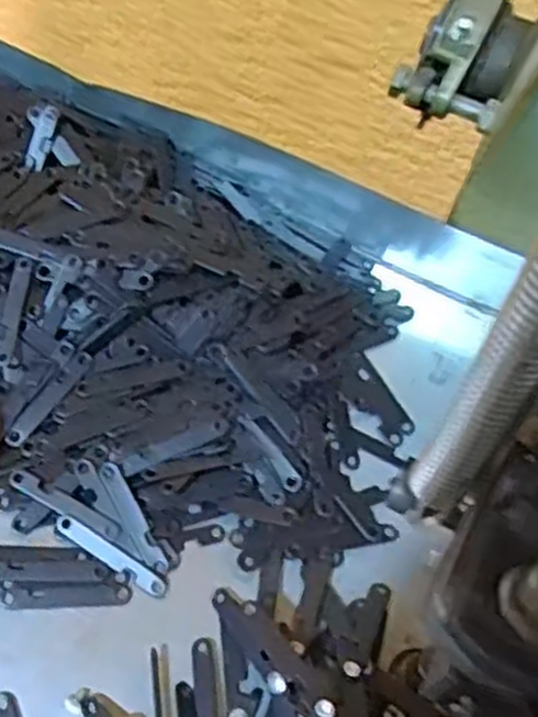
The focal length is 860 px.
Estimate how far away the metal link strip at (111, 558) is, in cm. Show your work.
Edges: (56, 522), (166, 592)
True span ~ 5.3 cm
Apparent span = sqrt((166 - 56)**2 + (592 - 522)**2) = 130 px
Distance = focal length * true span / apparent span = 860 * 5.3 / 130 = 35.1 cm
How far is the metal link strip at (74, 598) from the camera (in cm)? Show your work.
Edges: (0, 598), (132, 595)
True span ~ 5.3 cm
Apparent span = sqrt((132 - 0)**2 + (598 - 595)**2) = 132 px
Distance = focal length * true span / apparent span = 860 * 5.3 / 132 = 34.5 cm
